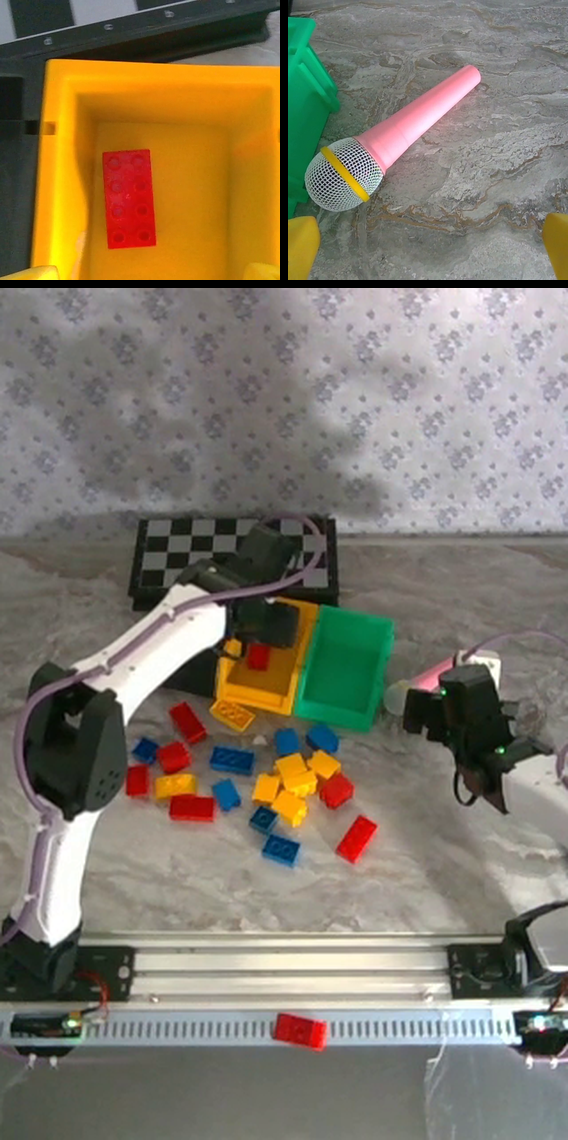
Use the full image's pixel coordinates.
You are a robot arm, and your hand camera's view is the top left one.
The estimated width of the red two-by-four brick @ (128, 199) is 0.030 meters.
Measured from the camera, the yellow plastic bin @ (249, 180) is 0.164 meters away.
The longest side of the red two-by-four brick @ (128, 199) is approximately 0.061 meters.
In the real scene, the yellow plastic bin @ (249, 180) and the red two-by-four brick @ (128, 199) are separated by 0.073 meters, point to point.
